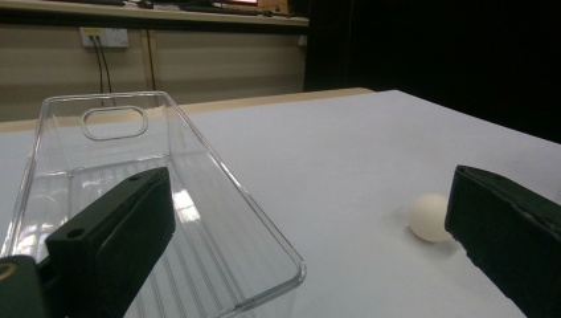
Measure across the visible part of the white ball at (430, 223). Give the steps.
Physical size ≈ 3.7 cm
Edge pixels: (430, 194), (430, 240)
Size in pixels = 240 - 194 = 46 px
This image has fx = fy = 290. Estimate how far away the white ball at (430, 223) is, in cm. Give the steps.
Distance from the camera = focal length * physical size / size in pixels = 290 * 3.7 / 46 = 23.3 cm
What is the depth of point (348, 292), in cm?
19.5
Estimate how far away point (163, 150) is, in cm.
32.0
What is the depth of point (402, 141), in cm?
42.9
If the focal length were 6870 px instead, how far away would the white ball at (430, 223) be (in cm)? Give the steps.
Distance from the camera = focal length * physical size / size in pixels = 6870 * 3.7 / 46 = 552.6 cm
